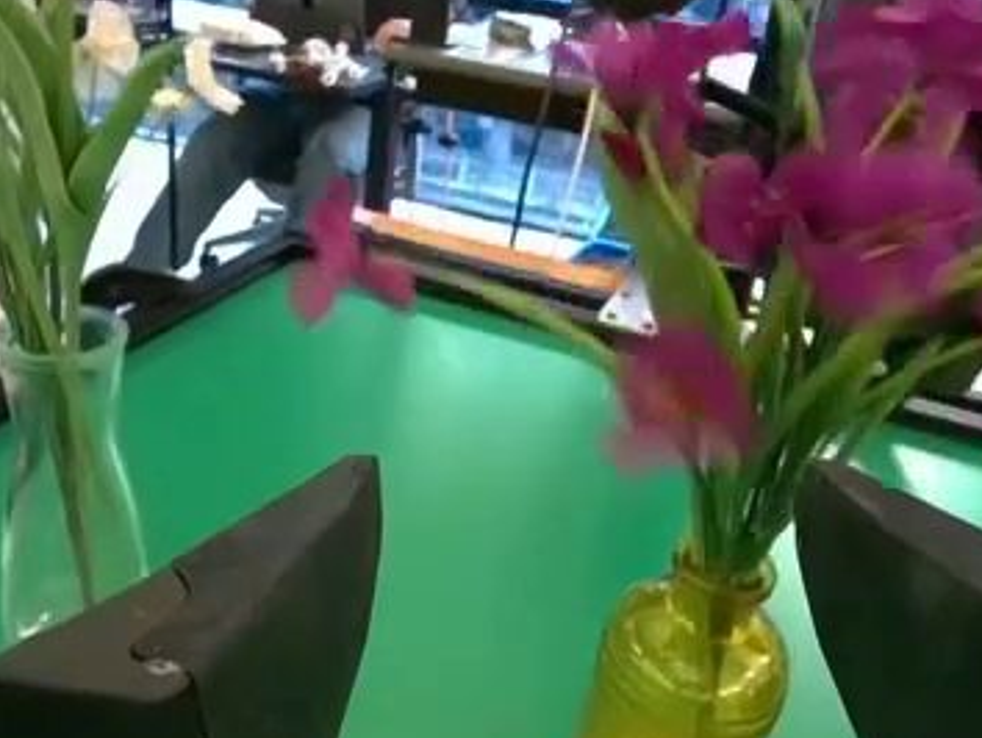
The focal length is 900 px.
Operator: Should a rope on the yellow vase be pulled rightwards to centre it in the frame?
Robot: No
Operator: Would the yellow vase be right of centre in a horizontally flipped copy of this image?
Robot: No
